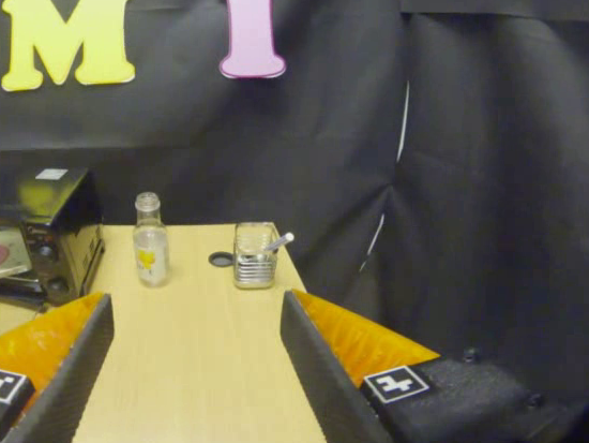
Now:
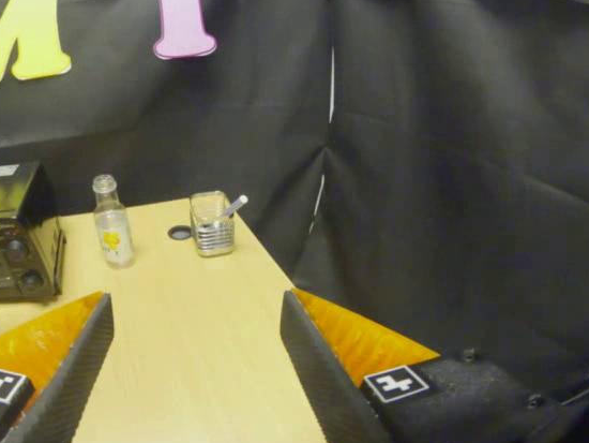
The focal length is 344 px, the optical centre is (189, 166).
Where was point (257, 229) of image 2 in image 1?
[302, 265]
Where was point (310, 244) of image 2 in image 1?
[357, 284]
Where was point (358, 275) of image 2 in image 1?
[398, 322]
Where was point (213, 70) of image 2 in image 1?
[280, 93]
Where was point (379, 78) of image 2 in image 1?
[452, 116]
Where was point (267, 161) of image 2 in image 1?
[326, 194]
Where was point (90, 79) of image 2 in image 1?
[152, 91]
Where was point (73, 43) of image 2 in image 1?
[138, 52]
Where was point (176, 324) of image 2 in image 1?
[189, 355]
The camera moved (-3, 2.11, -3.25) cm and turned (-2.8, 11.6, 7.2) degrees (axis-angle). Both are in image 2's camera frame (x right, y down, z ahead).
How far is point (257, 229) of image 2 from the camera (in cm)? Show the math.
Same point in image 1: (302, 265)
Lens distortion: too large to triangulate
Depth ≈ 107.0 cm
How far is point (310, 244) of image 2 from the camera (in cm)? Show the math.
Same point in image 1: (357, 284)
Lens distortion: too large to triangulate
Depth ≈ 116.2 cm
